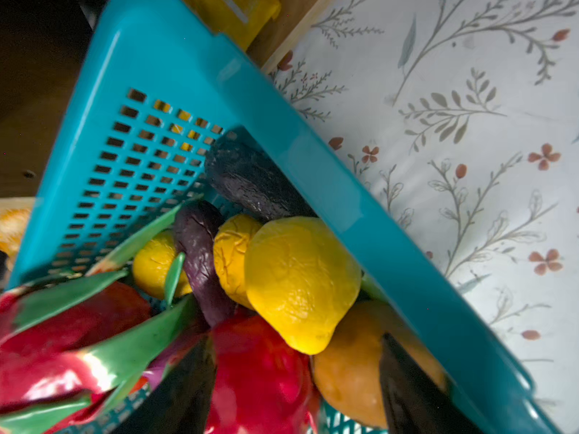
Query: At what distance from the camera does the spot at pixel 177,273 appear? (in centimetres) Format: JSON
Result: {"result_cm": 18.1}
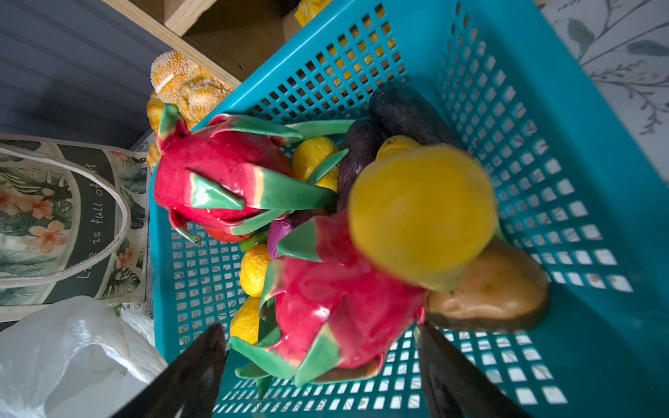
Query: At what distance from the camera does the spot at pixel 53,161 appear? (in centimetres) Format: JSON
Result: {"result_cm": 33.1}
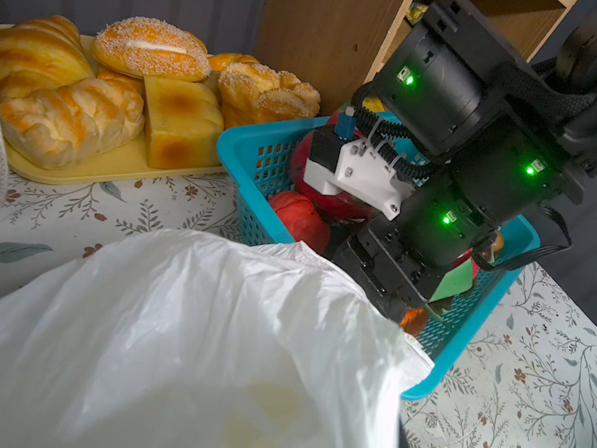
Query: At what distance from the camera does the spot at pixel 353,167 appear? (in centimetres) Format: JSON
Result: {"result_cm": 25.4}
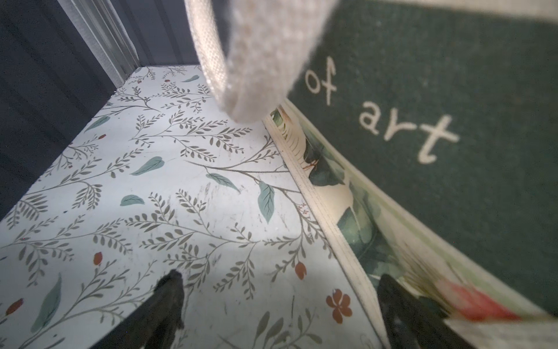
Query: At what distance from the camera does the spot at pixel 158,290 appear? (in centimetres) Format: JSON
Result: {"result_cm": 8.2}
